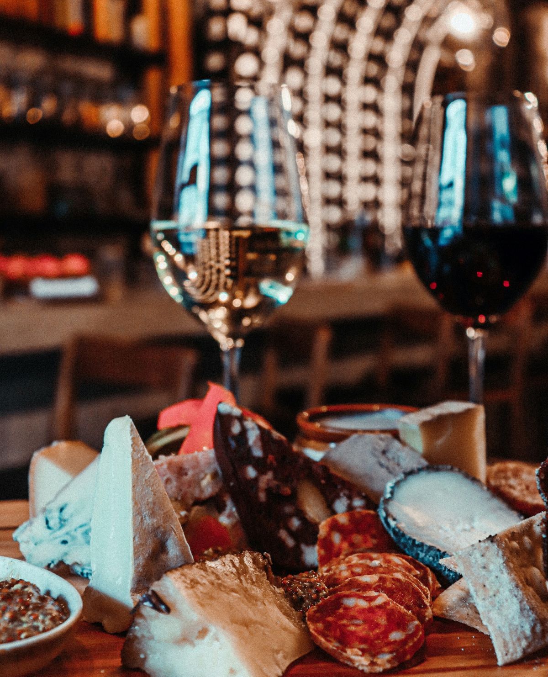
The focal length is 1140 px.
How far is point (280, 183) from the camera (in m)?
0.605
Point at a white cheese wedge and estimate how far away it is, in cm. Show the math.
Pixel: (128, 530)
Edges: (119, 632), (130, 418)
Apparent size = √((130 - 119)² + (632 - 418)²) = 214 px
Physical size ≈ 8.4 cm
Distance = focal length · physical size / apparent size = 1140 · 8.4 / 214 = 44.7 cm
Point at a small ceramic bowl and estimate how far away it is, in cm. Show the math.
Pixel: (344, 424)
Edges: (297, 435), (415, 408)
Apparent size = √((415 - 297)² + (435 - 408)²) = 121 px
Physical size ≈ 6.5 cm
Distance = focal length · physical size / apparent size = 1140 · 6.5 / 121 = 61.2 cm
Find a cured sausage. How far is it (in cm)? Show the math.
Pixel: (365, 630)
Edges: (306, 617), (423, 642)
Apparent size = √((423 - 306)² + (642 - 617)²) = 120 px
Physical size ≈ 4.5 cm
Distance = focal length · physical size / apparent size = 1140 · 4.5 / 120 = 42.8 cm
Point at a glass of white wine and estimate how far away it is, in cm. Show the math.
Pixel: (229, 208)
Edges: (227, 83), (234, 394)
Apparent size = √((234 - 227)² + (394 - 83)²) = 311 px
Physical size ≈ 16.4 cm
Distance = focal length · physical size / apparent size = 1140 · 16.4 / 311 = 60.1 cm
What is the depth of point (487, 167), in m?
0.585
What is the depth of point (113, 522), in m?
0.452
